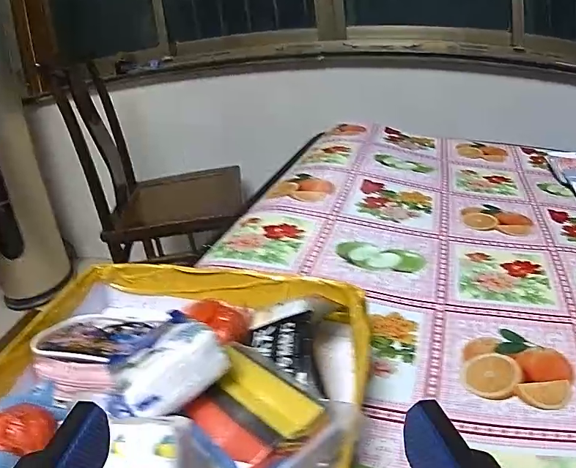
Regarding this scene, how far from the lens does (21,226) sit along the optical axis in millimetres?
1682

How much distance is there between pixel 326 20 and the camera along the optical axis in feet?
4.773

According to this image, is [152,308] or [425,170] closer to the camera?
[152,308]

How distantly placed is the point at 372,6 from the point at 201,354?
1.523 meters

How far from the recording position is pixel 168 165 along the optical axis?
5.743ft

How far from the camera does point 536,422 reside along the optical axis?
0.240 metres

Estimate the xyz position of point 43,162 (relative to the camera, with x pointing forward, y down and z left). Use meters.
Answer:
(1.893, -0.366, 1.138)

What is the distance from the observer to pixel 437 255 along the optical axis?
43.1 cm

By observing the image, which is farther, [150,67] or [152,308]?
[150,67]

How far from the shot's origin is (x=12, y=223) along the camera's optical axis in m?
1.646

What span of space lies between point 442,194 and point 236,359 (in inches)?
16.42

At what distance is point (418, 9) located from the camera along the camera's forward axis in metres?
1.369

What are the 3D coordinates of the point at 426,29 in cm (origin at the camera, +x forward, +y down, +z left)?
(138.6, -70.5, -47.6)

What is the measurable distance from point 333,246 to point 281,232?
0.058 m

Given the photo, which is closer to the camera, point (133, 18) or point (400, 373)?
point (400, 373)

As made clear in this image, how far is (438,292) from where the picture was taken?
0.374 m

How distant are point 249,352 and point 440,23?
1.489 meters
